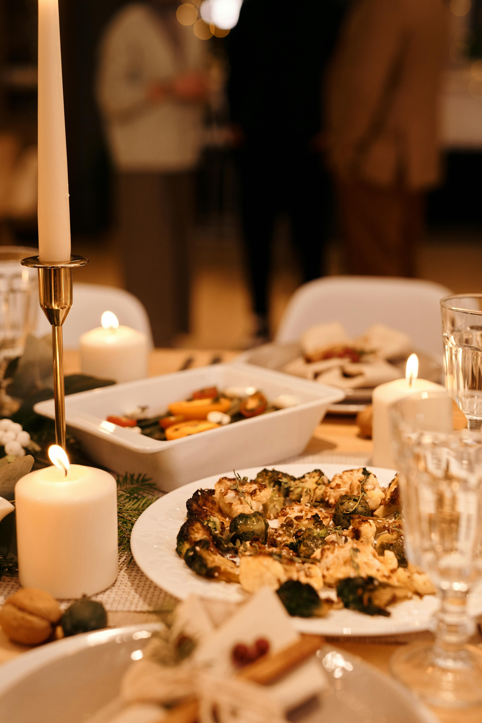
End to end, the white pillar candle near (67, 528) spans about 11.0 centimetres.
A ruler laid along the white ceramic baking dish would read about 29.0 centimetres.
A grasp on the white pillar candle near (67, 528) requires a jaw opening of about 7.4 centimetres.
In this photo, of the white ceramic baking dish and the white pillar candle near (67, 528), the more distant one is the white ceramic baking dish.
